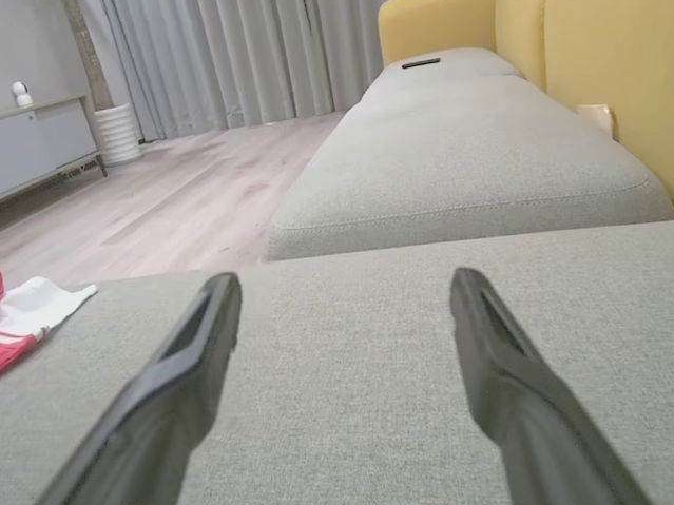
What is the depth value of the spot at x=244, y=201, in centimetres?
215.9 cm
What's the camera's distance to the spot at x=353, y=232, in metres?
0.713 m
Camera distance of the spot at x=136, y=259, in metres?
1.770 m
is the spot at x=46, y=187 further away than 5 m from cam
no
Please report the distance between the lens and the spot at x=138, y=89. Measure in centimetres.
419.3 cm
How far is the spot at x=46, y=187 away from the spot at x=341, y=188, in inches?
122.7 in
